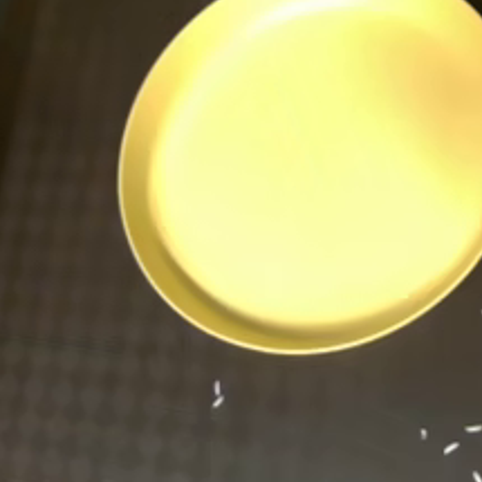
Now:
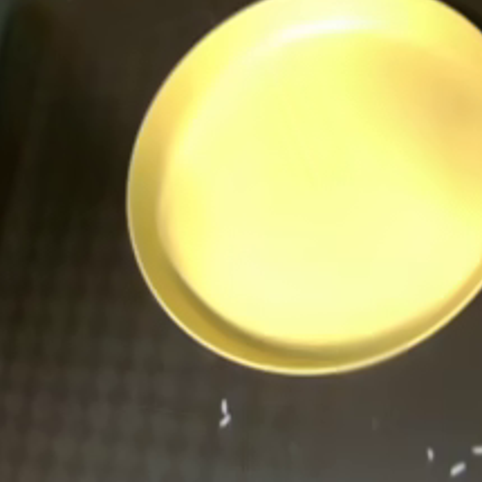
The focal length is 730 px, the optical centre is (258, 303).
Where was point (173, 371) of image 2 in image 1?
[166, 352]
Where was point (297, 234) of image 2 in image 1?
[289, 214]
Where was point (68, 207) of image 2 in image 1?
[59, 189]
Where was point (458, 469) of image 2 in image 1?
[451, 448]
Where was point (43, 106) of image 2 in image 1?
[33, 87]
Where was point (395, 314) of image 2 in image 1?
[388, 294]
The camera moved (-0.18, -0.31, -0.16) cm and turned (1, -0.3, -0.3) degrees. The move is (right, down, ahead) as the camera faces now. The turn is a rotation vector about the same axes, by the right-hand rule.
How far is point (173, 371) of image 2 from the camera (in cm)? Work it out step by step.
Same point in image 1: (166, 352)
Lens distortion: small
Corrected for the turn = (166, 352) rotated by (-1, 0.3, 0.3) degrees = (169, 364)
Parallax in y = 364 - 371 = -7 px, too small to triangulate
Depth by eye ≈ 34.9 cm
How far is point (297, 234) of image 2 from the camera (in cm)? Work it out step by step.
Same point in image 1: (289, 214)
Lens distortion: small
Corrected for the turn = (289, 214) rotated by (-1, 0.3, 0.3) degrees = (293, 227)
Parallax in y = 227 - 234 = -7 px, too small to triangulate
Depth by eye ≈ 34.2 cm
